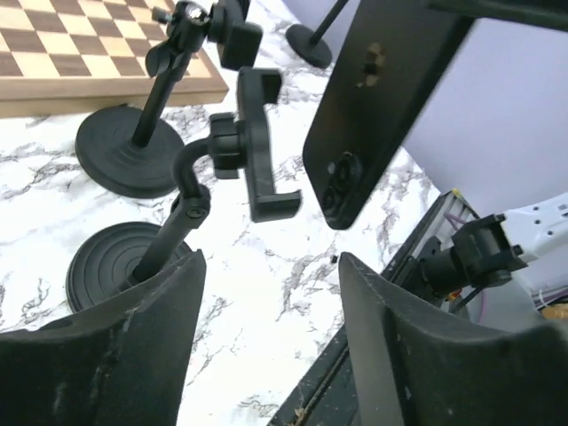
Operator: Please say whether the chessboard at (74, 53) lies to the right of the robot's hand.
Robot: no
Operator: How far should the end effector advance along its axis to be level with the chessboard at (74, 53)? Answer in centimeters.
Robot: 29 centimeters
